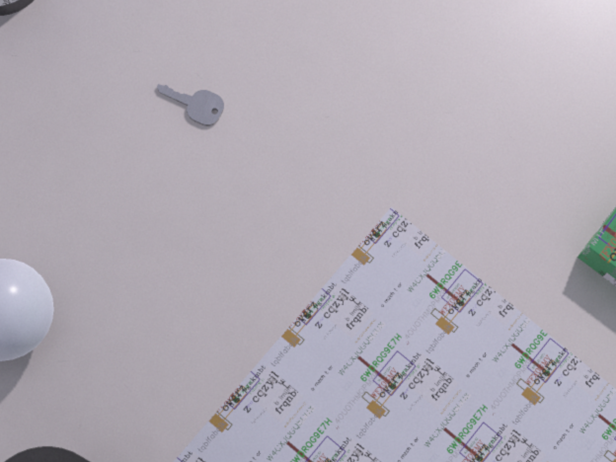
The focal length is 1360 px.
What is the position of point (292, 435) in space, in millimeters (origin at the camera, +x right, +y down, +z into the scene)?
(-9, 116, 773)

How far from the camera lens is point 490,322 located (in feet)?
2.603

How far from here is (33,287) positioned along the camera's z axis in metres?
0.740

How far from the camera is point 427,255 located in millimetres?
802

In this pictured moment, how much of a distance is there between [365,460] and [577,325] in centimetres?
14.8

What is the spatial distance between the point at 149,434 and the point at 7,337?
0.329ft

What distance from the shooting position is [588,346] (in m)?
0.792

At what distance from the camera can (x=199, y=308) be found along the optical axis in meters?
0.789

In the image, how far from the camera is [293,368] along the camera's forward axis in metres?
0.782

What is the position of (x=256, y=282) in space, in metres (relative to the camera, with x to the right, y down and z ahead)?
(-0.030, 0.030, 0.794)

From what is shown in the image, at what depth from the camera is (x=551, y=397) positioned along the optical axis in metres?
0.784

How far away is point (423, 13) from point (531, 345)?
21.5 centimetres

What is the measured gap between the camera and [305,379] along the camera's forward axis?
78.1 cm

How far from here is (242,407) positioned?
77.6cm

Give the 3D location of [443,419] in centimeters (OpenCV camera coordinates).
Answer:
(7.8, 10.8, 77.9)
